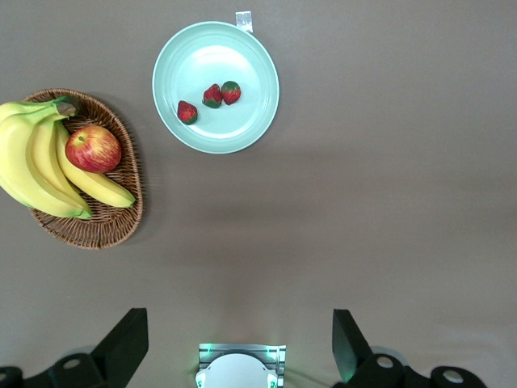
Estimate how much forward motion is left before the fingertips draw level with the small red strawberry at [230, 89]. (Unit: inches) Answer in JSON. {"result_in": 13.6}
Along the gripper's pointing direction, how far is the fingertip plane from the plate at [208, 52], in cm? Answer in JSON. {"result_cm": 35.0}
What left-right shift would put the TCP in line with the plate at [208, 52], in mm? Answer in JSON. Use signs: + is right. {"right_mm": -72}
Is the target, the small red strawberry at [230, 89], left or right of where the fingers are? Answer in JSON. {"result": "left"}
